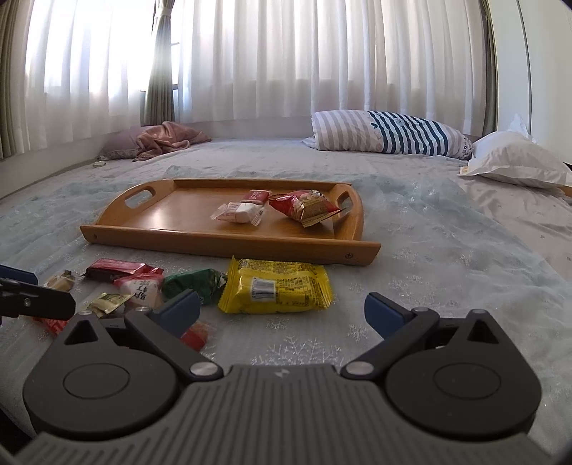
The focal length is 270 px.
Query: Taking 10 cm as the threshold, is the surface at (391,358) beyond it from the camera?
Result: No.
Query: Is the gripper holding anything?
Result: No, its black jaws are open with nothing held between them.
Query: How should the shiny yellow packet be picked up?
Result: Gently, without crushing it.
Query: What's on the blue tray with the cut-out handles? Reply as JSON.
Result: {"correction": "the tray is brown, not blue", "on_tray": "a few wrapped packets"}
